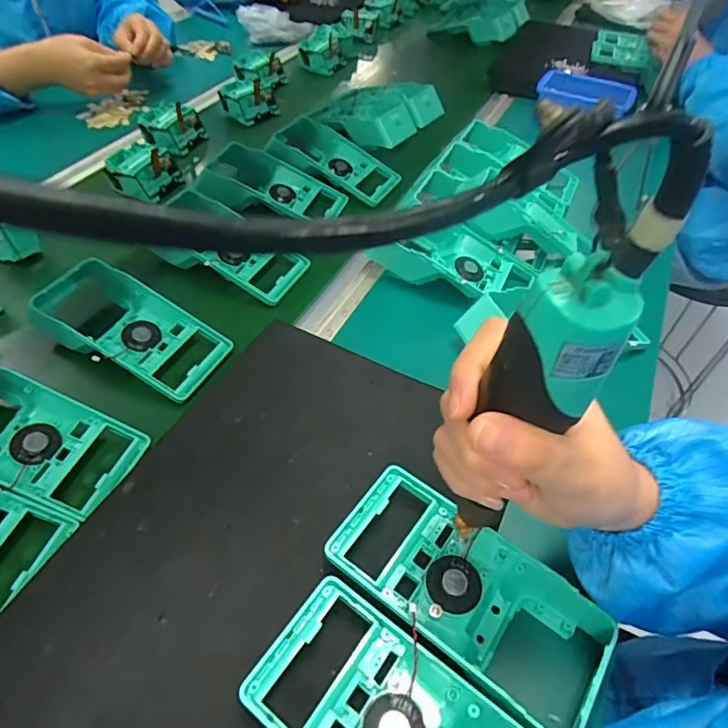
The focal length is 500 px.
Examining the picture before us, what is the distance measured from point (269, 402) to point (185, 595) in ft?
0.508

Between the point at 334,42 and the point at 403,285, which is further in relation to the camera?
the point at 334,42

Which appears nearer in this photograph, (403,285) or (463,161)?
(403,285)

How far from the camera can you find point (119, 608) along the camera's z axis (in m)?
0.307

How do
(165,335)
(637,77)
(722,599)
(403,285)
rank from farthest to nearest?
(637,77) → (403,285) → (165,335) → (722,599)

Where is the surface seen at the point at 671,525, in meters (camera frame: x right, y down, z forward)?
(0.158, 0.083, 0.259)

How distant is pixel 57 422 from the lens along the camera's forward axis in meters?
0.417

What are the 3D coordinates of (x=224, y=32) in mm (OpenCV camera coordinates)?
(-305, -726, 1101)

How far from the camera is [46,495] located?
0.373 meters

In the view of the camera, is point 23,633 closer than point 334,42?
Yes

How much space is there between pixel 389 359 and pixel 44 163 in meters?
0.673

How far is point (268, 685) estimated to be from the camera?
0.900ft

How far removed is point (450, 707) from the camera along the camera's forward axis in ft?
0.917

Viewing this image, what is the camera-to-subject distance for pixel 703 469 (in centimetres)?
26.2

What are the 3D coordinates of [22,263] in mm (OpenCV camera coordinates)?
(-388, -115, 573)

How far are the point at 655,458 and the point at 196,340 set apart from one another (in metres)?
0.404

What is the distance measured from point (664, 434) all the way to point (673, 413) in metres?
1.236

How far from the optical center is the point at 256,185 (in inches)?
26.99

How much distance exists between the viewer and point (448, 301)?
544 millimetres

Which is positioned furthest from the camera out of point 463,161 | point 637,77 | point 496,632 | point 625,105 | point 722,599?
point 637,77

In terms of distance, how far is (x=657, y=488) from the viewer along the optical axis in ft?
0.861

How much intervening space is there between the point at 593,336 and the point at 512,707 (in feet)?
0.710

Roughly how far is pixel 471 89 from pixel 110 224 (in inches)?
30.71
